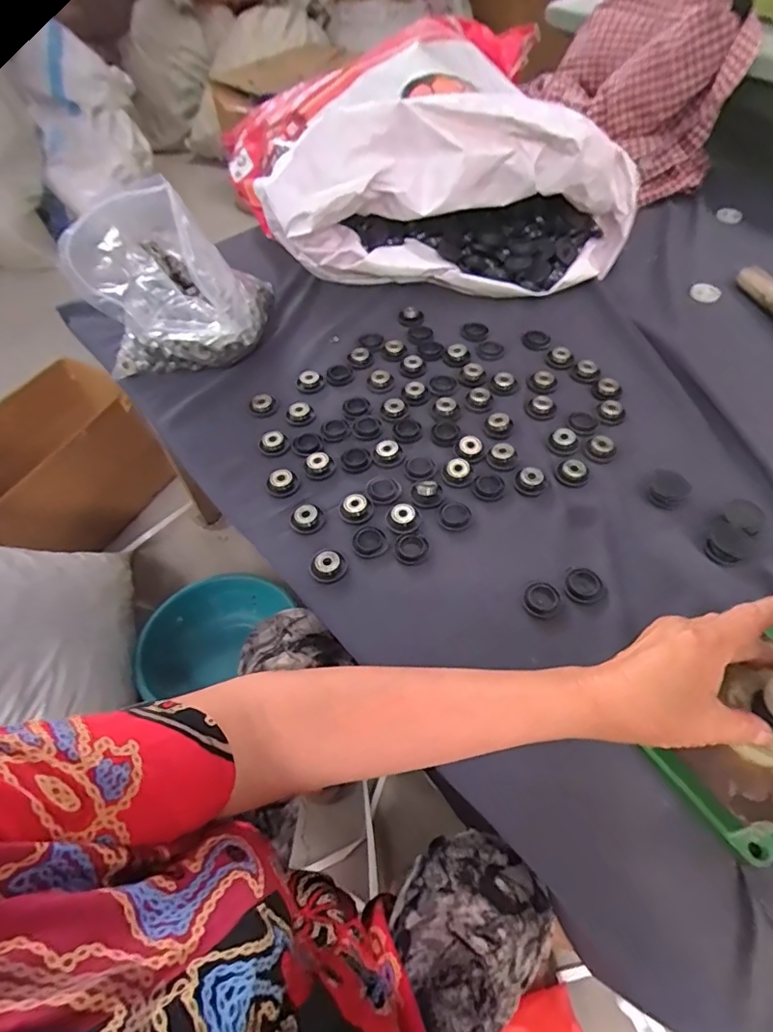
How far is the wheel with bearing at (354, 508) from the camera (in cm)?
52.0
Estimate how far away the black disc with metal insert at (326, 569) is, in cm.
48.9
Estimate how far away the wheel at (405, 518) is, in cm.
51.2
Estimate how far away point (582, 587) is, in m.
0.468
